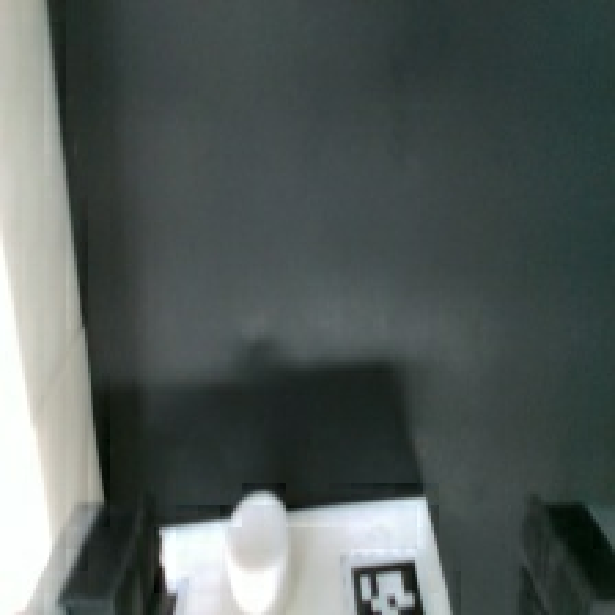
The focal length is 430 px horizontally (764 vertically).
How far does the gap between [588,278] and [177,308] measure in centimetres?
12.6

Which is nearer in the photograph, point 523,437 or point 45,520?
point 45,520

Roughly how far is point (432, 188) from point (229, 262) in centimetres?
6.0

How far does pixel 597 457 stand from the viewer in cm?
15.2

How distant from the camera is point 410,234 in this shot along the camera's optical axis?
5.03 inches

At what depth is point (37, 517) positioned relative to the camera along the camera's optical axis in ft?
0.372

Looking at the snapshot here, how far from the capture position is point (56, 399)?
0.390ft

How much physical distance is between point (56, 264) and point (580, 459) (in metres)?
0.170

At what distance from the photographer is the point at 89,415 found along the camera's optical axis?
0.137m

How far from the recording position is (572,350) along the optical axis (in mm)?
140

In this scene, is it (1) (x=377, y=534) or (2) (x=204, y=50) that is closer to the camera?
(2) (x=204, y=50)

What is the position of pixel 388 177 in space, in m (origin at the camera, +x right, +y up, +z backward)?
(0.022, 0.020, -0.123)

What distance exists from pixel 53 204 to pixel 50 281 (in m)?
0.011

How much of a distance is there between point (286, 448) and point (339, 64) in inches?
2.86

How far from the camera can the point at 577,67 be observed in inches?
4.62

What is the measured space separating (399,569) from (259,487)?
1.94 inches

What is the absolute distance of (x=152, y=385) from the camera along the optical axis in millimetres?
138

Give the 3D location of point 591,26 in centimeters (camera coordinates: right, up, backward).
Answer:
(7.4, 4.1, -11.5)

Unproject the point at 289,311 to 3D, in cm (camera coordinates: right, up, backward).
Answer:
(-0.7, -0.2, -13.3)

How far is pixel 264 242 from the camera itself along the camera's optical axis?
0.127 m

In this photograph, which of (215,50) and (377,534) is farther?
(377,534)
